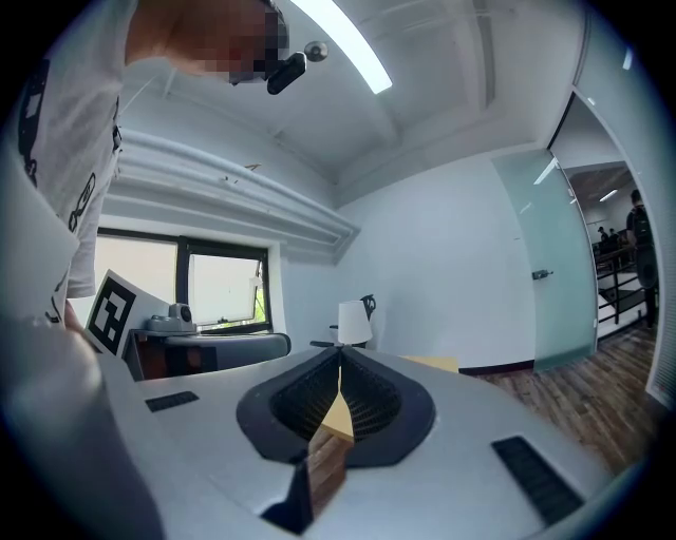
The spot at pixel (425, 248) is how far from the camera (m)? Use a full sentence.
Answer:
The z-distance from the camera to the spot at pixel (425, 248) is 1.69 metres.
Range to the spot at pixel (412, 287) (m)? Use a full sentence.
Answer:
The z-distance from the camera to the spot at pixel (412, 287) is 1.76 metres.
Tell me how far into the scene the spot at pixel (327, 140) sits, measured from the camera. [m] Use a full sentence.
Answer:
The spot at pixel (327, 140) sits 1.98 metres from the camera.
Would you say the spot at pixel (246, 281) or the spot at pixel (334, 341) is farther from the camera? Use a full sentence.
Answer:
Comparing how far the spot at pixel (246, 281) and the spot at pixel (334, 341) are from the camera, the farther is the spot at pixel (334, 341).
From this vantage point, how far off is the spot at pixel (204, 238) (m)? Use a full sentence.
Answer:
From where the picture was taken, the spot at pixel (204, 238) is about 1.26 metres away.
